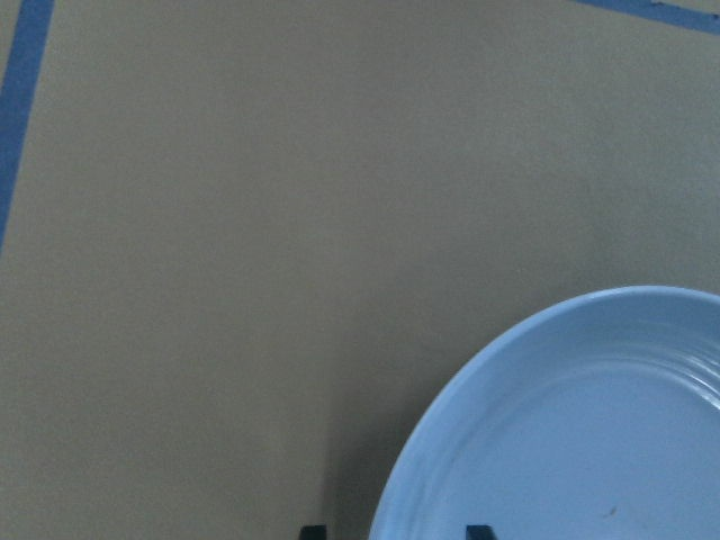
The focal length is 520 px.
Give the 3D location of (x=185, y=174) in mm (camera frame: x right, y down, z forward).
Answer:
(-59, -33, 176)

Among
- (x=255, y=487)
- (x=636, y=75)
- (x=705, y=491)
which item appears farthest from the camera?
(x=636, y=75)

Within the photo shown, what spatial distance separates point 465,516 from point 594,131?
15.4 centimetres

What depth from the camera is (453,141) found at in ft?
0.646

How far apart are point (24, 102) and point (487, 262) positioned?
0.166 m

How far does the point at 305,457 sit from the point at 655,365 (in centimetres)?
12.8

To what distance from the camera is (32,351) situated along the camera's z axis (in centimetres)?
15.9

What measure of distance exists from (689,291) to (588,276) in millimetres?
34

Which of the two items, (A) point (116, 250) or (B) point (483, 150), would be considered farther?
(B) point (483, 150)

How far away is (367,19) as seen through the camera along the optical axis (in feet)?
0.647

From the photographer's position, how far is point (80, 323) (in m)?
0.163

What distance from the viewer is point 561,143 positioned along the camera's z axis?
20.6cm

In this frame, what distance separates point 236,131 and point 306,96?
0.028 m

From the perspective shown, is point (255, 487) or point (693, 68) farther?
point (693, 68)

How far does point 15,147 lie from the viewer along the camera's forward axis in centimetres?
16.7

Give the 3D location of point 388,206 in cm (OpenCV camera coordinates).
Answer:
(1.0, -2.4, 18.8)

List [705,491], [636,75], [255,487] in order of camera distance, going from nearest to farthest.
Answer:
[255,487] → [705,491] → [636,75]

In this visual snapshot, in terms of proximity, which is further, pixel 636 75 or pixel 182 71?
pixel 636 75

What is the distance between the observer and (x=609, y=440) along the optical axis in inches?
7.31

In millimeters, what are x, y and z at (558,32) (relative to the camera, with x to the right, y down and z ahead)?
(81, -98, 213)

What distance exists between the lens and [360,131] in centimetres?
19.0

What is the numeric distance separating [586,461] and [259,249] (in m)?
0.136

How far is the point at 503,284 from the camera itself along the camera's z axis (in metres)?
0.192
